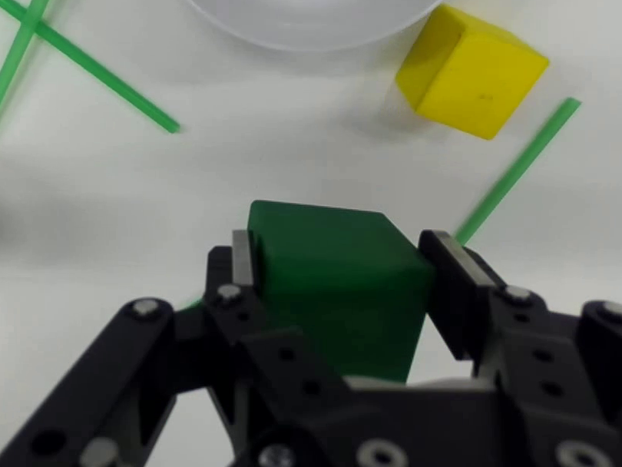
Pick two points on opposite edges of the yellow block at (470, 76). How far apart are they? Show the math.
Physical span ≈ 6.7 cm
Edge pixels: (414, 44), (518, 104)
Apparent span = √((518 - 414)² + (104 - 44)²) = 120 px
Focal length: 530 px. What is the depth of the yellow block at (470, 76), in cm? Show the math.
Distance = focal length · physical span / apparent span = 530 · 6.7 / 120 = 29.6 cm
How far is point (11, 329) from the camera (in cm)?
46.1
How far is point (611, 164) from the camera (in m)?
0.36
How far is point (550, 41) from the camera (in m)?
0.31
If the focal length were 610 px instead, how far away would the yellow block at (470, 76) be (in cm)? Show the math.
Distance = focal length · physical span / apparent span = 610 · 6.7 / 120 = 34.1 cm
